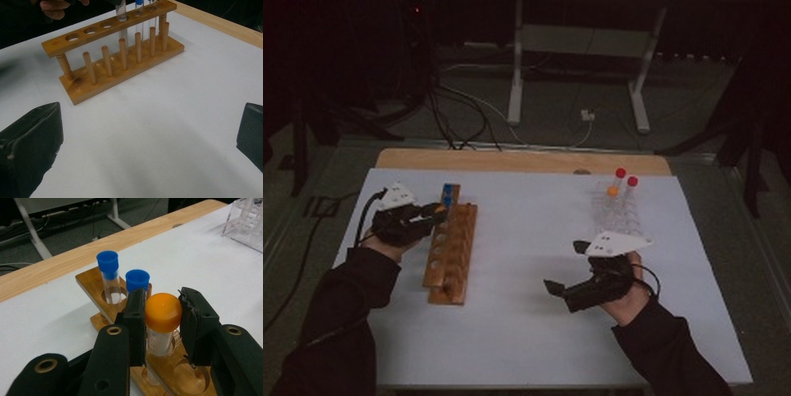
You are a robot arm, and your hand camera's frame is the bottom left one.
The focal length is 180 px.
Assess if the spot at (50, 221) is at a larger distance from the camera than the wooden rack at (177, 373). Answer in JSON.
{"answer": true}
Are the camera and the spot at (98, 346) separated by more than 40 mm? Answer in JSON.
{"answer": true}
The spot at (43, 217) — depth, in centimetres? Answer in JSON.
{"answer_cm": 181.1}
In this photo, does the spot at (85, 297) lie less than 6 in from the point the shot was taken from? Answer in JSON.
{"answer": false}
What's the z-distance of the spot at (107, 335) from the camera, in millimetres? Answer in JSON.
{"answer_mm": 69}
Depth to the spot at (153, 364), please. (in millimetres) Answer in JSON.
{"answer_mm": 107}
